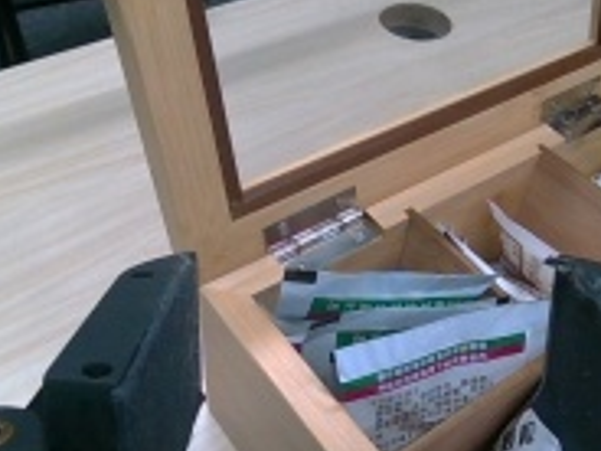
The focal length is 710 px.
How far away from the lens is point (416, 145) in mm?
256

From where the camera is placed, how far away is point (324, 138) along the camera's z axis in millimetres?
242

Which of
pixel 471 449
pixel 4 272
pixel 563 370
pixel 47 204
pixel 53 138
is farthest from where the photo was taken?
pixel 53 138

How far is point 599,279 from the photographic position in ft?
0.318

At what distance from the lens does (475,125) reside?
270 millimetres

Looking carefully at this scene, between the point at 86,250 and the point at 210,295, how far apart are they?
0.132 metres

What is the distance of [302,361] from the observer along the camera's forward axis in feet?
0.664

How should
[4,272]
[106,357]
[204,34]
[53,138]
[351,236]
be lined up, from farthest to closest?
[53,138]
[4,272]
[351,236]
[204,34]
[106,357]

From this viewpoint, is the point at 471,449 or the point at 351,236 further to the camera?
the point at 351,236

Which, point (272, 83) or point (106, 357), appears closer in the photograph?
point (106, 357)

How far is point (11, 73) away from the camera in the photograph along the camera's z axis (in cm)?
42.6

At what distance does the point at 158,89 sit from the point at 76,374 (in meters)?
0.133

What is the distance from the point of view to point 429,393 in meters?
0.205

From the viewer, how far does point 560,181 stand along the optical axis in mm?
274

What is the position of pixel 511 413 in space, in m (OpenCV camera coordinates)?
(0.067, 0.059, 0.218)

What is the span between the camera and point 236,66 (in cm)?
21.5

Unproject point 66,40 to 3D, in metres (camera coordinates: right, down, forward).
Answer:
(-0.498, -0.392, 1.554)

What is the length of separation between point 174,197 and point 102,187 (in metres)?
0.163

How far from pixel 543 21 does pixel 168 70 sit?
0.166m

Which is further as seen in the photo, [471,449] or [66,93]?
[66,93]

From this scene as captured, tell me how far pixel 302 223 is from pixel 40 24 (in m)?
1.533

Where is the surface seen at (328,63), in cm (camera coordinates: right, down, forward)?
(0.9, -5.2, 23.5)

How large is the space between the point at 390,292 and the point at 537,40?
13.6 cm
